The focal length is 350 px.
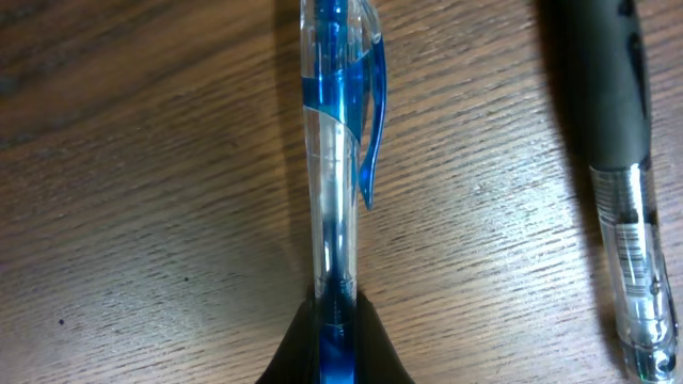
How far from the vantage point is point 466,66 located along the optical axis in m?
0.075

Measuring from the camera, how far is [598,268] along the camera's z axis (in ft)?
0.307

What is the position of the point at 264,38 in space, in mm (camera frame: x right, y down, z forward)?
(-15, -32, 72)

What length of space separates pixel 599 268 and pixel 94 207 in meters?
0.134

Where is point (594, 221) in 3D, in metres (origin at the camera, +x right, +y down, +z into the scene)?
(0.066, 0.008, 0.088)

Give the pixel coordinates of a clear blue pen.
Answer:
(328, 160)

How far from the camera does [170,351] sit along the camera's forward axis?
0.341ft

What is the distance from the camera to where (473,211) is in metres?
0.087

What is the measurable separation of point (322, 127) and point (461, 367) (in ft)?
0.284

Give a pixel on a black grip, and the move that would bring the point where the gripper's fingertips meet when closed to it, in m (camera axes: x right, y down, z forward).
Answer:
[610,96], offset (0.057, -0.054, -0.024)

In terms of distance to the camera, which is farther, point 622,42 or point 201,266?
point 201,266

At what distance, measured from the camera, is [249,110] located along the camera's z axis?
0.253 feet

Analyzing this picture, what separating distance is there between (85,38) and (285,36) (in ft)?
0.138

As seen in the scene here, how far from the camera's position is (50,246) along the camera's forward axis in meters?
0.090

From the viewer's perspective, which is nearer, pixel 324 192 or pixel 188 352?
pixel 324 192

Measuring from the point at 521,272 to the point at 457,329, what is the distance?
0.025 m

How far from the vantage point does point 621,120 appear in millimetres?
72

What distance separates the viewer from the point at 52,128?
3.10 inches
